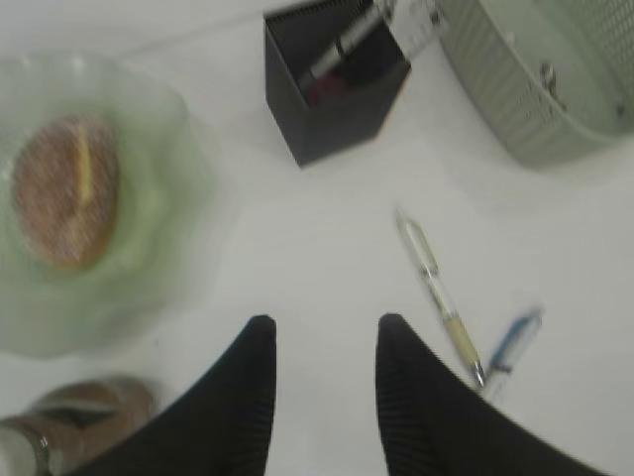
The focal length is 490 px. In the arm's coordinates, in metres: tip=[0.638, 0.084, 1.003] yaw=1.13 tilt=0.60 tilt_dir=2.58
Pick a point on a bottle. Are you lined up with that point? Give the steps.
Bottle: pixel (80, 420)
Spot straight below the gripper: (293, 338)
Offset right in the picture ≈ -0.103 m
Offset up in the picture ≈ -0.037 m
Picture right, in the arm's axes = (cos(yaw), sin(yaw)) = (cos(1.13), sin(1.13)) = (0.427, 0.904)
Picture up, in the arm's axes = (-sin(yaw), cos(yaw)) = (-0.904, 0.427)
Move = offset right × picture right + offset up × picture up = -0.103 × (0.427, 0.904) + (-0.037) × (-0.904, 0.427) = (-0.011, -0.109) m
Goal = tip + move = (0.638, 0.084) + (-0.011, -0.109) = (0.627, -0.025) m
Length of the move = √((-0.011)² + (-0.109)²) = 0.110 m
Lined up (within 0.02 m)? 0.110 ≥ 0.02, so no
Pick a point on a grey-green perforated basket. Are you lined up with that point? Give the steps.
Grey-green perforated basket: pixel (498, 42)
Spot straight below the gripper: (293, 338)
Offset right in the picture ≈ 0.134 m
Offset up in the picture ≈ 0.200 m
Picture right, in the arm's axes = (cos(yaw), sin(yaw)) = (cos(1.13), sin(1.13)) = (0.427, 0.904)
Picture up, in the arm's axes = (-sin(yaw), cos(yaw)) = (-0.904, 0.427)
Move = offset right × picture right + offset up × picture up = 0.134 × (0.427, 0.904) + 0.200 × (-0.904, 0.427) = (-0.124, 0.207) m
Goal = tip + move = (0.638, 0.084) + (-0.124, 0.207) = (0.514, 0.291) m
Length of the move = √((-0.124)² + 0.207²) = 0.241 m
Lined up (within 0.02 m)? 0.241 ≥ 0.02, so no
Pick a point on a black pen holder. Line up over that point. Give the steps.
Black pen holder: pixel (327, 119)
Spot straight below the gripper: (293, 338)
Offset right in the picture ≈ 0.017 m
Offset up in the picture ≈ 0.139 m
Picture right, in the arm's axes = (cos(yaw), sin(yaw)) = (cos(1.13), sin(1.13)) = (0.427, 0.904)
Picture up, in the arm's axes = (-sin(yaw), cos(yaw)) = (-0.904, 0.427)
Move = offset right × picture right + offset up × picture up = 0.017 × (0.427, 0.904) + 0.139 × (-0.904, 0.427) = (-0.118, 0.075) m
Goal = tip + move = (0.638, 0.084) + (-0.118, 0.075) = (0.520, 0.159) m
Length of the move = √((-0.118)² + 0.075²) = 0.140 m
Lined up to begin with (within 0.02 m)? 0.140 ≥ 0.02, so no
